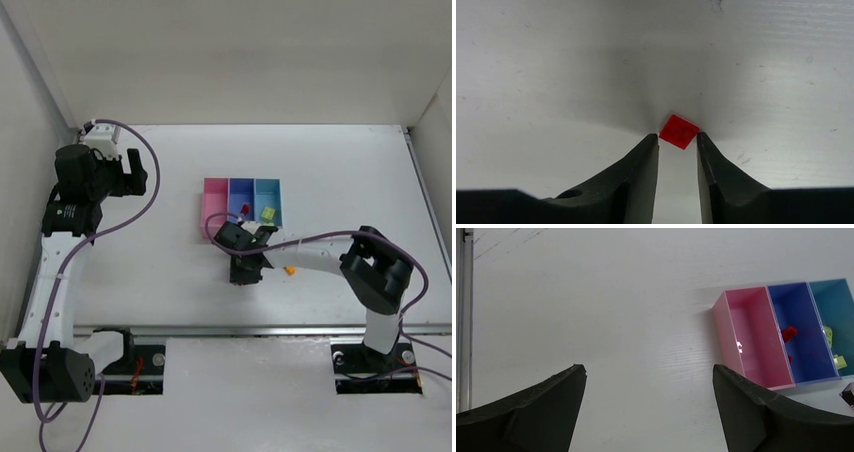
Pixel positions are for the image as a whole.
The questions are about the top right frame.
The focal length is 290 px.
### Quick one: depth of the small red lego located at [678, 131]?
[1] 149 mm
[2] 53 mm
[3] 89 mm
[1] 149 mm

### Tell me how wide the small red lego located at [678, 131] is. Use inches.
0.6 in

